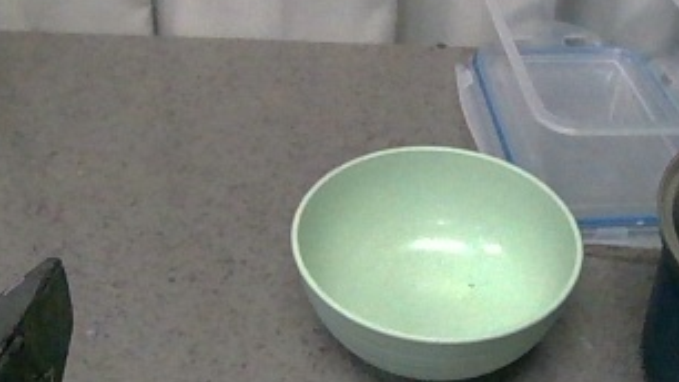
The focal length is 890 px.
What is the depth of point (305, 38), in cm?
70.4
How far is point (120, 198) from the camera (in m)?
0.533
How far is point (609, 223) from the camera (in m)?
0.492
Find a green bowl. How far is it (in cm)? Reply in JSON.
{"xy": [436, 254], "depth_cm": 47.5}
